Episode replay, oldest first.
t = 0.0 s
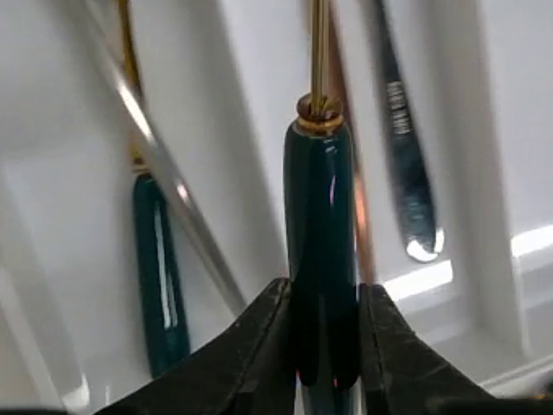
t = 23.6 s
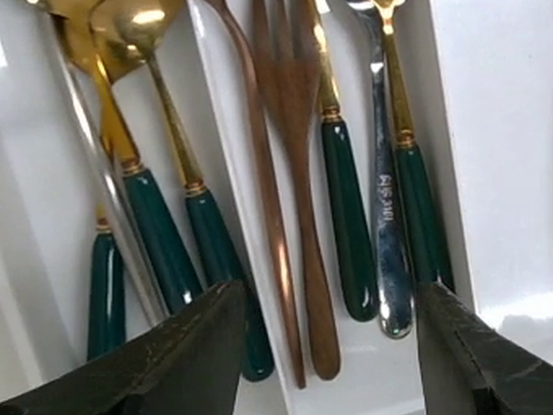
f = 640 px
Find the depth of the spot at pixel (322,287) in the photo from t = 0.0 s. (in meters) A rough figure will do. That's 0.12m.
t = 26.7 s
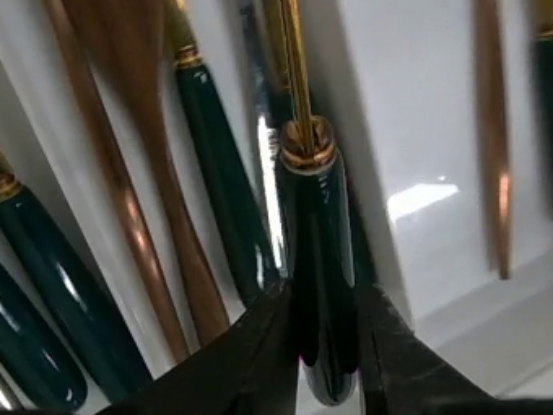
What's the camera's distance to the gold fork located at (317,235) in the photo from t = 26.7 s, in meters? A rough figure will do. That's 0.11m.
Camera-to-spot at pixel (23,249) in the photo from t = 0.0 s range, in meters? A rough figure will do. 0.21m or so.
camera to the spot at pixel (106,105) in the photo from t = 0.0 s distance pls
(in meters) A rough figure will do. It's 0.21m away.
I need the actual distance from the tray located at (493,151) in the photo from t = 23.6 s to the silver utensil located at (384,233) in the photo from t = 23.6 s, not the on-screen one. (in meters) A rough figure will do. That's roughly 0.06m.
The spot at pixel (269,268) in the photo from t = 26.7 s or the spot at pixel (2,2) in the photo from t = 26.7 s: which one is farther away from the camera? Probably the spot at pixel (269,268) in the photo from t = 26.7 s.
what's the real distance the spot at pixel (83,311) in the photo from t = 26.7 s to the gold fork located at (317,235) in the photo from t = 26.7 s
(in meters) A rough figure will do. Looks like 0.09m.
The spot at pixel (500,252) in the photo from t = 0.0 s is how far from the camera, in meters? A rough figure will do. Maybe 0.25m.
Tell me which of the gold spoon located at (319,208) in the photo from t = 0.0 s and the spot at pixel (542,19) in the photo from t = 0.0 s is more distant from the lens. It would be the spot at pixel (542,19) in the photo from t = 0.0 s.
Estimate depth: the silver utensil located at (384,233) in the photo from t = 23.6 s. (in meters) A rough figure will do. It's about 0.26m away.
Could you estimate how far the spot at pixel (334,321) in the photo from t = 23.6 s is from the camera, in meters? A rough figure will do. Approximately 0.27m.
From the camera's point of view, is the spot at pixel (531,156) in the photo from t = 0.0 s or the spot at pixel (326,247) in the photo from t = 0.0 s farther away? The more distant is the spot at pixel (531,156) in the photo from t = 0.0 s.
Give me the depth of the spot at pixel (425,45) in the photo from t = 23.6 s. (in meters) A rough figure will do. That's 0.22m.
